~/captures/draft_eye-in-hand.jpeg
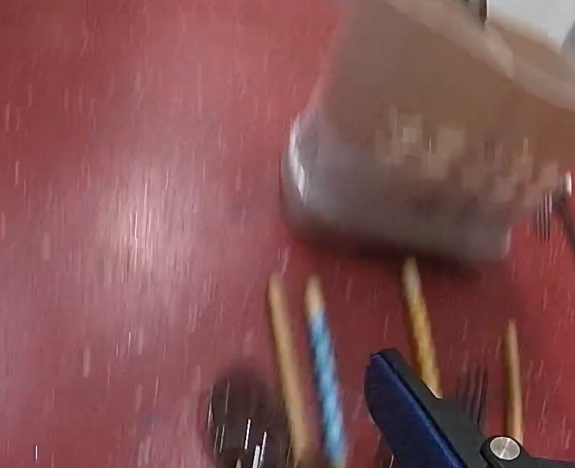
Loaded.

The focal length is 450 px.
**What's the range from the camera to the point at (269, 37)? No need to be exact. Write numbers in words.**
thirty-eight centimetres

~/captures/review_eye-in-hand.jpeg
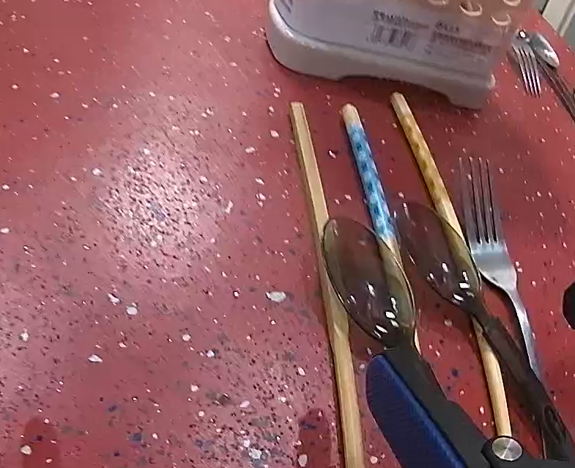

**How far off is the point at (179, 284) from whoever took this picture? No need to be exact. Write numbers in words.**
fifteen centimetres

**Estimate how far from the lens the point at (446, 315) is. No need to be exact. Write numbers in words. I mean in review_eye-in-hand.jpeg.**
eighteen centimetres

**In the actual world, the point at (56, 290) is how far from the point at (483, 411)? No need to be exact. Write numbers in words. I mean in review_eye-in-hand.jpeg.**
seventeen centimetres

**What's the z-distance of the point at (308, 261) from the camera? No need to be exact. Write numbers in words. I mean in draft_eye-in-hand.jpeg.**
twenty-three centimetres

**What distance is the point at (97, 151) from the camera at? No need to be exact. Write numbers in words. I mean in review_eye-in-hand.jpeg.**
eighteen centimetres

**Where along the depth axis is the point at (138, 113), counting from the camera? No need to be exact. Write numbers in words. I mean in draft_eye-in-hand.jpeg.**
twenty-six centimetres

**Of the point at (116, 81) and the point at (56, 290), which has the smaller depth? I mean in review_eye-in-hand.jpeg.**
the point at (56, 290)

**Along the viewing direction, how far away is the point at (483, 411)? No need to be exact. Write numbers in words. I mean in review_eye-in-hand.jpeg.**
sixteen centimetres

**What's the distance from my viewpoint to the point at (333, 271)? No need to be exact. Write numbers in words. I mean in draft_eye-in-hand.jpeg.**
twenty-four centimetres

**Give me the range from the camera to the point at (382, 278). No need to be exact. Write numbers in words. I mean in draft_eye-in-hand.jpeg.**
twenty-four centimetres

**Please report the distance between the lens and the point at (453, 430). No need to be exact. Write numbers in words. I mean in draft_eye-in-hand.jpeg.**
eight centimetres

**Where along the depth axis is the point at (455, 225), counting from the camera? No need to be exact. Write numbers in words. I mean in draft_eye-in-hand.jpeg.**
twenty-four centimetres

